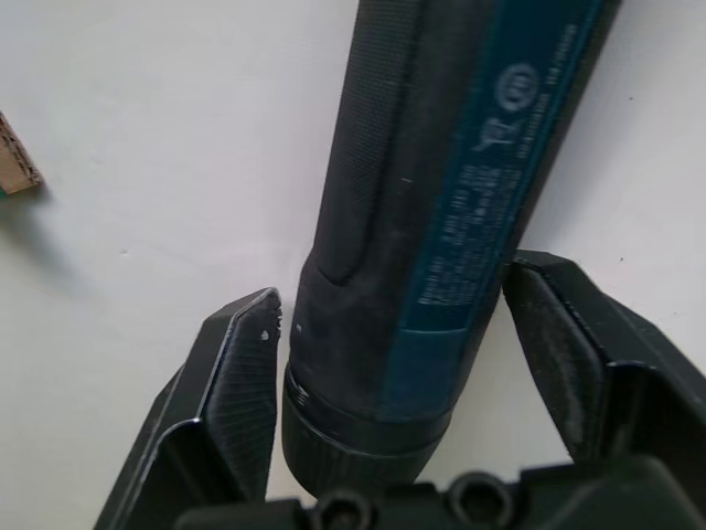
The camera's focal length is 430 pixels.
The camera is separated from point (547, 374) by 3.1 inches.
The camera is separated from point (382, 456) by 3.6 inches.
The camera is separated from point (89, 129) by 3.7 inches.
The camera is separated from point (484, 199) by 2.6 inches.
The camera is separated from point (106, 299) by 4.3 inches.
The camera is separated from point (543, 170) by 2.7 inches.
